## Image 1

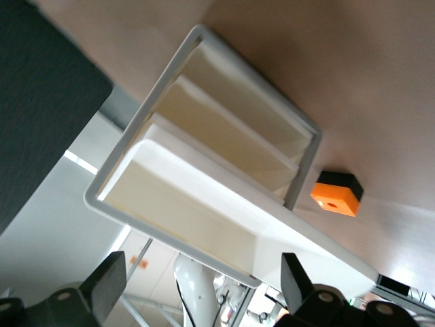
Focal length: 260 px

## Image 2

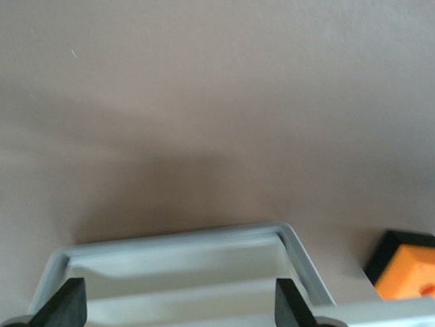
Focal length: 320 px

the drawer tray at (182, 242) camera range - 14.8 inches
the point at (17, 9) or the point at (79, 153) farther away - the point at (79, 153)
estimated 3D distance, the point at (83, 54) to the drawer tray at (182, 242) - 8.9 inches
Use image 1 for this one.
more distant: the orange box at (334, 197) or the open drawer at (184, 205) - the orange box
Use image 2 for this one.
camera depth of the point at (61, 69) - 11.4 inches
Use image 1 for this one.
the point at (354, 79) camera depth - 13.3 inches
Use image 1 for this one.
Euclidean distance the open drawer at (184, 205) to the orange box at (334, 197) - 13.3 inches
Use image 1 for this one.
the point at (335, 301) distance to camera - 4.0 inches
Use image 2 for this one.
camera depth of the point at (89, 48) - 11.2 inches
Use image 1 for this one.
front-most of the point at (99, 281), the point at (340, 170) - the point at (99, 281)
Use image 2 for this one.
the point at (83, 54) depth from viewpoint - 11.2 inches
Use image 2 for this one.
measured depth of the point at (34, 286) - 15.9 inches
